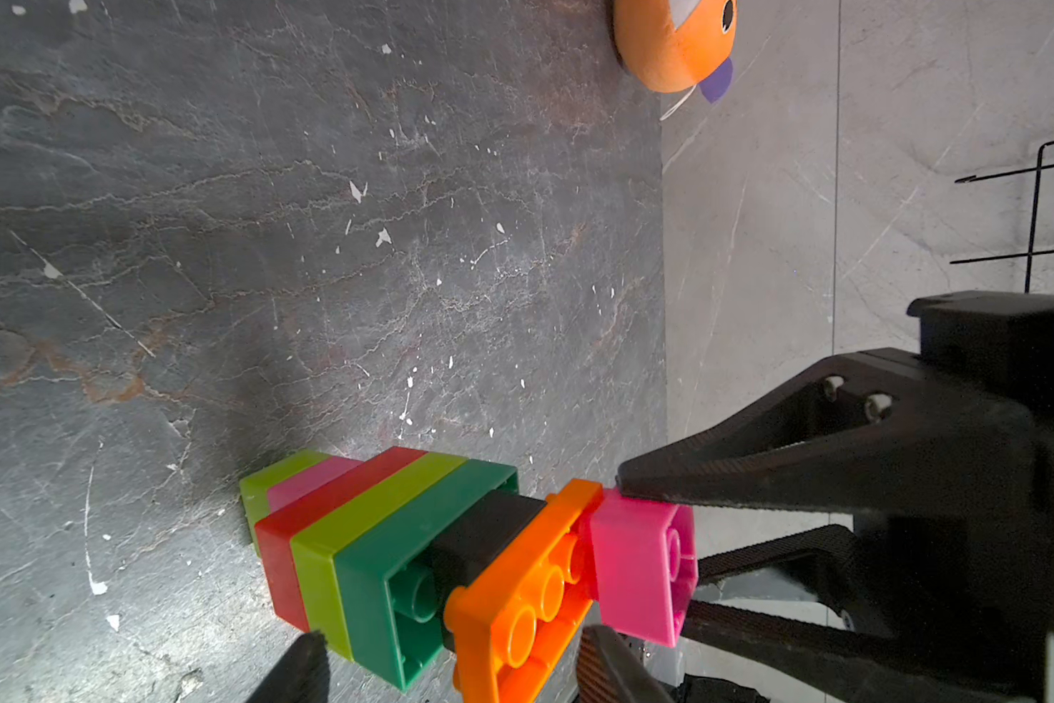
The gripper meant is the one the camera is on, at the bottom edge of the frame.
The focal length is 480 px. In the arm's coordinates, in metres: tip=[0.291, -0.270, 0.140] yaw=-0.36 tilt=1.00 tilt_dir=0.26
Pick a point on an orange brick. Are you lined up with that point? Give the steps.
Orange brick: at (521, 628)
Spot straight below the gripper: (449, 660)
Gap right in the image ≈ 0.011 m
Gap up in the image ≈ 0.005 m
Image right, in the arm's axes = (cos(yaw), sin(yaw)) = (cos(-0.36), sin(-0.36)) = (0.936, -0.352)
Image up, in the arm's axes = (-sin(yaw), cos(yaw)) = (0.352, 0.936)
Move = gap right · image right + gap up · image up = 0.011 · (0.936, -0.352) + 0.005 · (0.352, 0.936) = (0.012, 0.001) m
Target = tip + move = (0.291, -0.270) + (0.012, 0.001) = (0.303, -0.269) m
Distance to move = √(0.012² + 0.001²) = 0.012 m
Lined up (within 0.02 m)? 0.012 < 0.02, so yes
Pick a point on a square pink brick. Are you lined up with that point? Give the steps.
Square pink brick: at (643, 568)
Spot straight below the gripper: (449, 660)
Gap right in the image ≈ 0.050 m
Gap up in the image ≈ 0.009 m
Image right, in the arm's axes = (cos(yaw), sin(yaw)) = (cos(-0.36), sin(-0.36)) = (0.936, -0.352)
Image up, in the arm's axes = (-sin(yaw), cos(yaw)) = (0.352, 0.936)
Move = gap right · image right + gap up · image up = 0.050 · (0.936, -0.352) + 0.009 · (0.352, 0.936) = (0.050, -0.009) m
Target = tip + move = (0.291, -0.270) + (0.050, -0.009) = (0.341, -0.279) m
Distance to move = √(0.050² + (-0.009)²) = 0.051 m
Lined up (within 0.02 m)? 0.051 ≥ 0.02, so no
